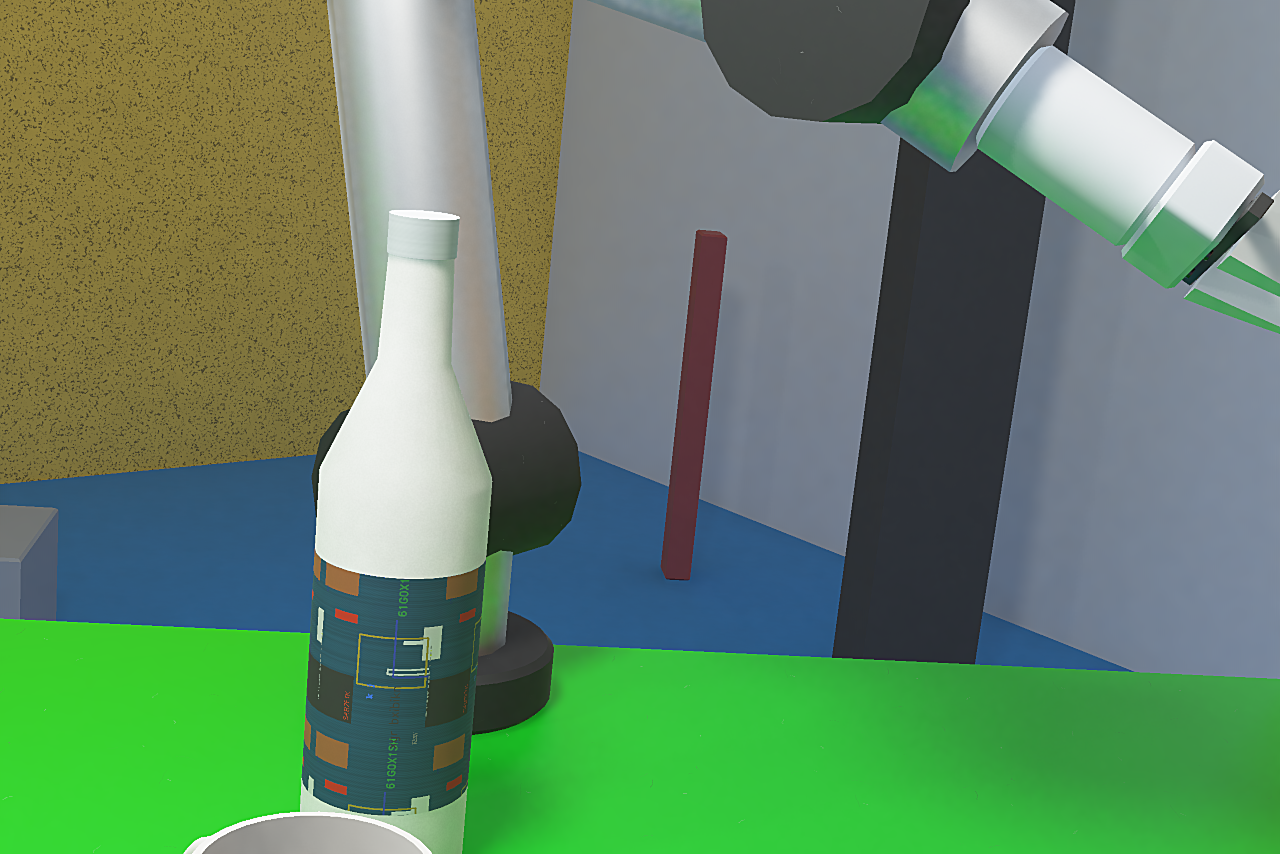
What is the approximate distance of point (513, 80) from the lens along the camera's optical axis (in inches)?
163.03

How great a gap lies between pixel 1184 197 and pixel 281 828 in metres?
0.412

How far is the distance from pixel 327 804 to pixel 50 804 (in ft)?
0.509

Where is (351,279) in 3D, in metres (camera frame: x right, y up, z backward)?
(-0.678, 0.346, -3.978)

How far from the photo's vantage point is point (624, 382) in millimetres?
4157

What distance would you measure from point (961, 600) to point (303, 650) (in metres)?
1.890

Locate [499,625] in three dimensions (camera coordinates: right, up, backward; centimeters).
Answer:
(-8.0, -11.3, -96.7)

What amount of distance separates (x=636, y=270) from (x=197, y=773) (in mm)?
3288

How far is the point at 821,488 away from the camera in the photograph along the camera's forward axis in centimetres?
367.5

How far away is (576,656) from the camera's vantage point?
107.0 cm

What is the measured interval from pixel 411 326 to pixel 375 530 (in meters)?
0.088

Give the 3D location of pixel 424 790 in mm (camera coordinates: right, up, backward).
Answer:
(-95, -161, -751)

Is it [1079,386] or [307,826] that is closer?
[307,826]

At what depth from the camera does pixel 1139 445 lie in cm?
306.3

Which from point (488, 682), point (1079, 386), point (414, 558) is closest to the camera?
point (414, 558)

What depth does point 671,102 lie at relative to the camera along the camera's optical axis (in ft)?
12.967

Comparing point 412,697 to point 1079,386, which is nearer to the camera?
point 412,697

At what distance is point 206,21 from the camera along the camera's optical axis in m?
3.599

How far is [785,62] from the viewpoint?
68.2cm

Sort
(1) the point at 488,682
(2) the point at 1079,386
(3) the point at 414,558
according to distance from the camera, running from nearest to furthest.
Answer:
(3) the point at 414,558 → (1) the point at 488,682 → (2) the point at 1079,386

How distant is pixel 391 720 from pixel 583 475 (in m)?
3.346

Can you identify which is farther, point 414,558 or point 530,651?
point 530,651

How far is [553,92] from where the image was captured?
4227 mm
